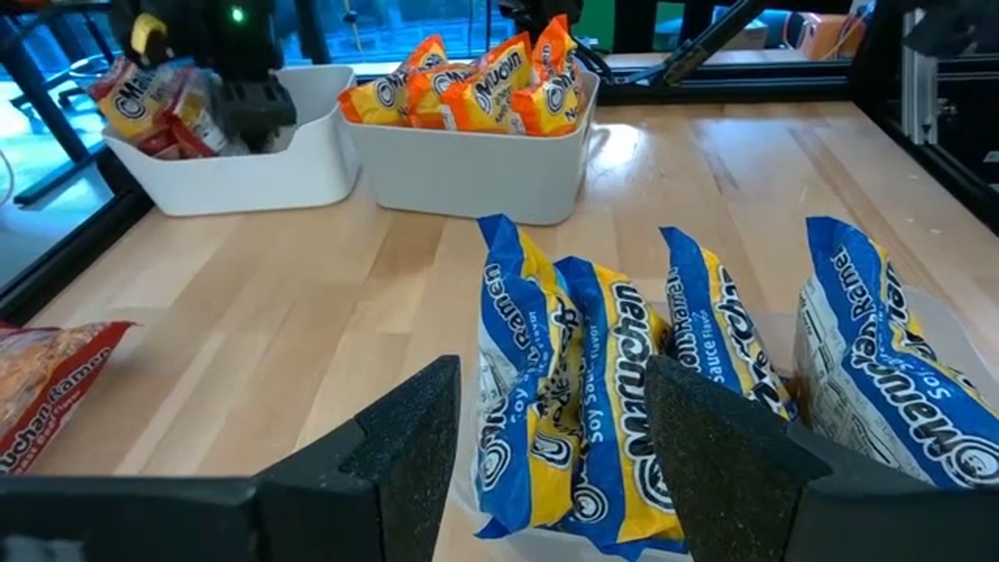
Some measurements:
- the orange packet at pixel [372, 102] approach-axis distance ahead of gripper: 32.6 centimeters
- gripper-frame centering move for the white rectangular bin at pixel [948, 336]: 16.5 centimeters to the right, 3.1 centimeters down
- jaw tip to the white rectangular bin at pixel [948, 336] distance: 18.8 centimeters
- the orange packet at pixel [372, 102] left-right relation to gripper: Left
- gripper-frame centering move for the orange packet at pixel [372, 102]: 11.5 centimeters to the left, 5.6 centimeters up
